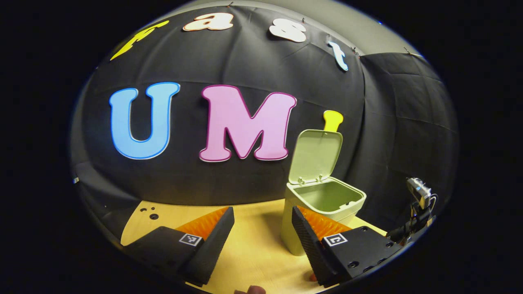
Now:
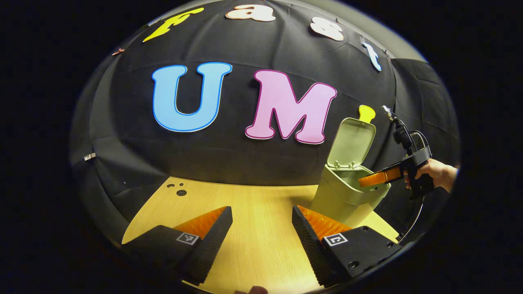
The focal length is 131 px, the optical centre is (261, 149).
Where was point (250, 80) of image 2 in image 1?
[199, 98]
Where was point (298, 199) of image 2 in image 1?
[271, 215]
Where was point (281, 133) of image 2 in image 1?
[238, 153]
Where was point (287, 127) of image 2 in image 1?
[243, 146]
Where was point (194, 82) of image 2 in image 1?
[144, 106]
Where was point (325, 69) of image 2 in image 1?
[282, 76]
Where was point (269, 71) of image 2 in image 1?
[219, 86]
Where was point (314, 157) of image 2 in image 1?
[280, 172]
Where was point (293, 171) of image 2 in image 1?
[259, 188]
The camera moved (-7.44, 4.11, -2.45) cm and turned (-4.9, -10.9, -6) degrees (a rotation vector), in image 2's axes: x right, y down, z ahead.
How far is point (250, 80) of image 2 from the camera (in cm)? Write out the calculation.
Same point in image 1: (199, 98)
Lens distortion: too large to triangulate
Depth by eye ≈ 40.8 cm
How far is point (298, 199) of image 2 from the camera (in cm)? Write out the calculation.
Same point in image 1: (271, 215)
Lens distortion: too large to triangulate
Depth by eye ≈ 61.0 cm
